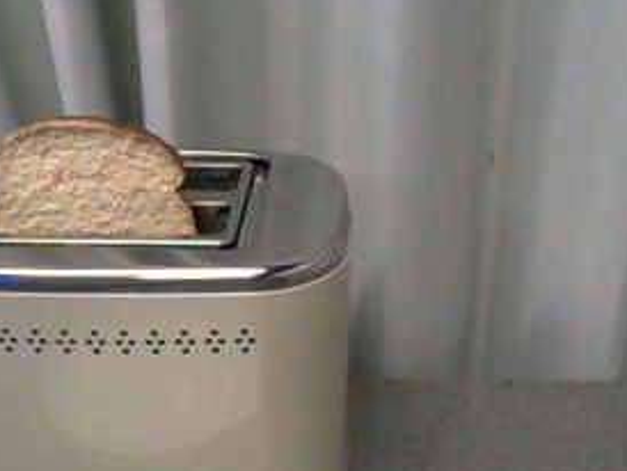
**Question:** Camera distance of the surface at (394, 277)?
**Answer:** 62 centimetres.

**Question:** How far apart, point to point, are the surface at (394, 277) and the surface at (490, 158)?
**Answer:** 10 centimetres.

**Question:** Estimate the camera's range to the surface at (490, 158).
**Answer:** 62 centimetres.

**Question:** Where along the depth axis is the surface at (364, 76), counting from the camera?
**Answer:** 58 centimetres.

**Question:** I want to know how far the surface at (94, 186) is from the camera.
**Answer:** 44 centimetres.

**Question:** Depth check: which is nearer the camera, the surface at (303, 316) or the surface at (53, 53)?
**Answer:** The surface at (303, 316).

